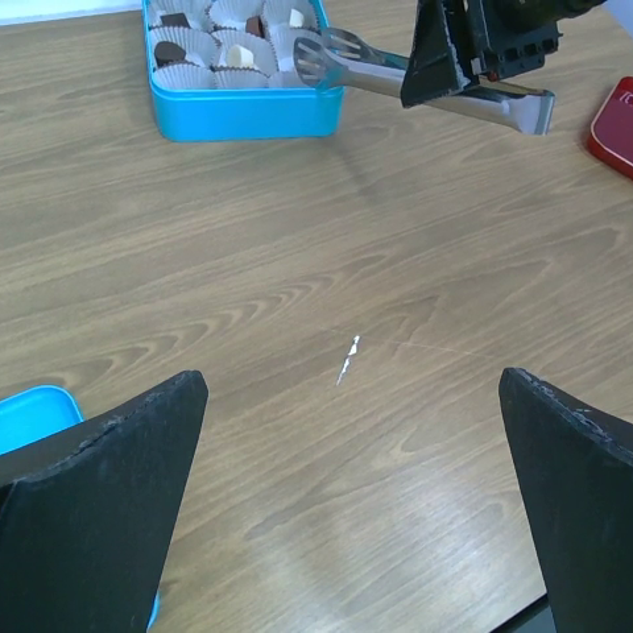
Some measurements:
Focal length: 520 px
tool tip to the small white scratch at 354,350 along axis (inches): 7.2
